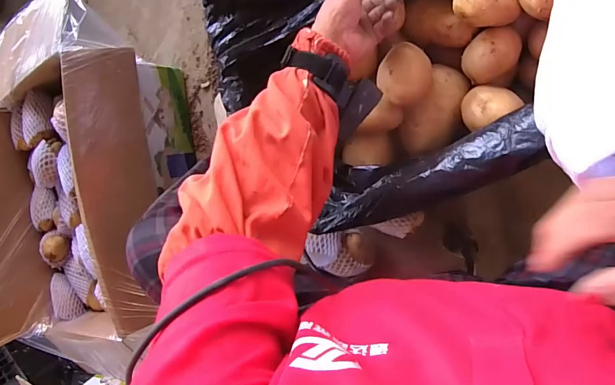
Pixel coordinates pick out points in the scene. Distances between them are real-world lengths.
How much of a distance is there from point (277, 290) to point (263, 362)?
0.059 m

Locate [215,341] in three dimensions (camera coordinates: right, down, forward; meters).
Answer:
(-0.053, 0.079, 0.204)

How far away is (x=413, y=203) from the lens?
42.6 centimetres

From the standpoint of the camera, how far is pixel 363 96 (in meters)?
0.397

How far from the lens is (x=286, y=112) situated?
12.70 inches

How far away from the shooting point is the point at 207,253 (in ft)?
0.849

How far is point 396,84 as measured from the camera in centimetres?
43.3

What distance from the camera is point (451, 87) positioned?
0.473m

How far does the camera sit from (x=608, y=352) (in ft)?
0.606

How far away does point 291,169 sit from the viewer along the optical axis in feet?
1.045

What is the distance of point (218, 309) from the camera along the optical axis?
225mm

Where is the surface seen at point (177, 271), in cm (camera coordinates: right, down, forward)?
(-9.0, 5.4, 26.2)

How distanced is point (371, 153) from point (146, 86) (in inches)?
19.07

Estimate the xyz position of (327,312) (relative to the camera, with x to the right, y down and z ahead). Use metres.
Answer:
(0.011, 0.083, 0.276)

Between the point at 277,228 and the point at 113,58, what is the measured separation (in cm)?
48.2
